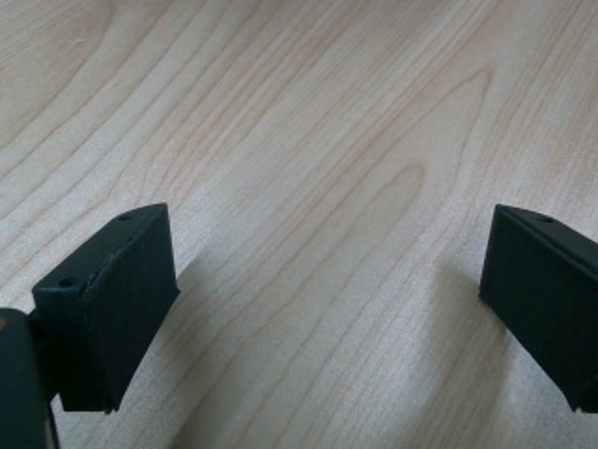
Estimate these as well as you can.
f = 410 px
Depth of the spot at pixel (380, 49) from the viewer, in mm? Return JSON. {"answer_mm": 140}
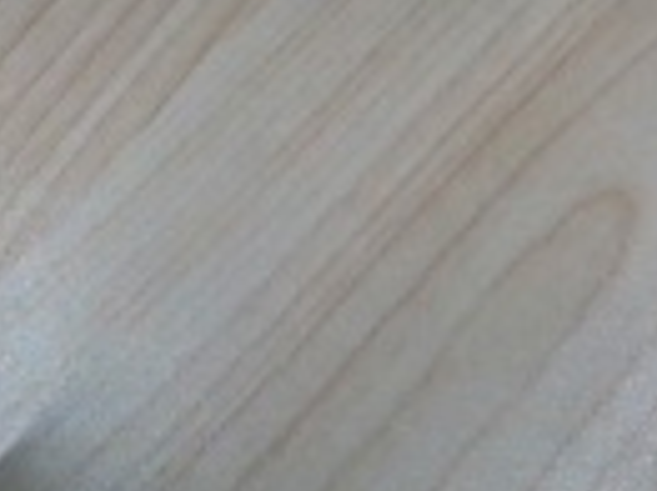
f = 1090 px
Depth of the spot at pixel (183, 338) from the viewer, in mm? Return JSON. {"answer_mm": 111}
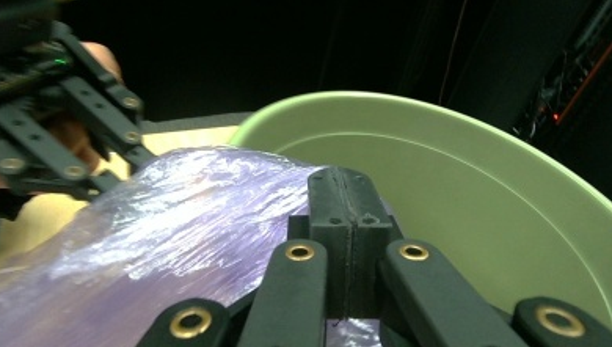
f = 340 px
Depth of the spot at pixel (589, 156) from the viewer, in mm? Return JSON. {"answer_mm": 1623}
